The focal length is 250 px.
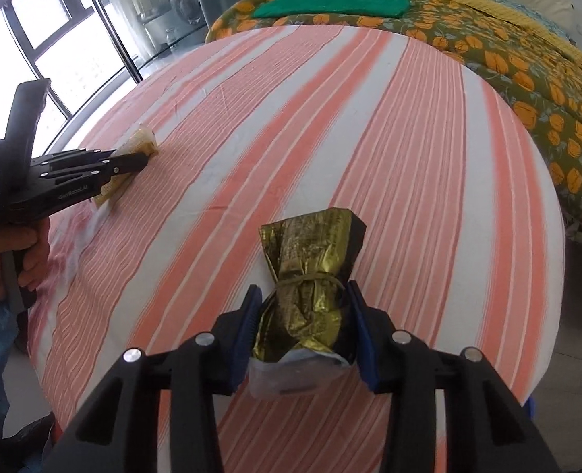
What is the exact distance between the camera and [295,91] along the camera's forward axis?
0.722 feet

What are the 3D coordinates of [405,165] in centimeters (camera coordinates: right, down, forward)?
(8.0, -5.0, 15.6)

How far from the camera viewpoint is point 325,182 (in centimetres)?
16.1

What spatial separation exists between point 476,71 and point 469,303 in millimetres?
381

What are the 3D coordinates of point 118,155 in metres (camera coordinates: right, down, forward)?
(-0.174, -0.079, 0.194)

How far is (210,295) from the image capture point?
139 mm

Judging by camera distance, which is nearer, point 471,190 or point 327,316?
point 327,316

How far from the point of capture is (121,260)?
0.164m

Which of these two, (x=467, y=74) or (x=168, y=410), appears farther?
(x=467, y=74)

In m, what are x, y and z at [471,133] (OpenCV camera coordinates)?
(0.157, -0.090, 0.160)

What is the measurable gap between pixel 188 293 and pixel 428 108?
0.249 meters

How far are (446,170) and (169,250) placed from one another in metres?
0.205

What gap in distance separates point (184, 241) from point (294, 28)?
41.5 cm

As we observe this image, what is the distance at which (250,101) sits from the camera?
22.5 cm

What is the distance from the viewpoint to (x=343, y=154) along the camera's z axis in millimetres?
170

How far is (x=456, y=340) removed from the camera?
0.101 m

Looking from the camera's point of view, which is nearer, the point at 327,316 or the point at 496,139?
the point at 327,316

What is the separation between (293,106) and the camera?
208 millimetres

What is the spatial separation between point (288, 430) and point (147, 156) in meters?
0.257

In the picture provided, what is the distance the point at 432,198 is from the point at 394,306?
76 millimetres

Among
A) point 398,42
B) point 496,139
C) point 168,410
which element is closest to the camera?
point 168,410

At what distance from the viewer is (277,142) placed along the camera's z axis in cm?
18.7

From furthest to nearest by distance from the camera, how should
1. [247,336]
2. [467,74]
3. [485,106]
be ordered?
[467,74] > [485,106] > [247,336]
